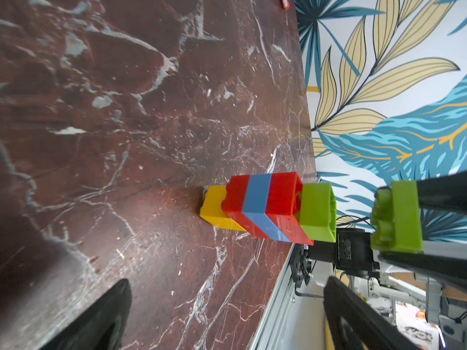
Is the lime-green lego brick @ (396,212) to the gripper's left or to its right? right
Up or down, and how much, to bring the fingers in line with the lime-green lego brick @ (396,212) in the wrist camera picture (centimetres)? up: 2.9
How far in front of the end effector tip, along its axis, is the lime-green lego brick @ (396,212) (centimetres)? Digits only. 1.6
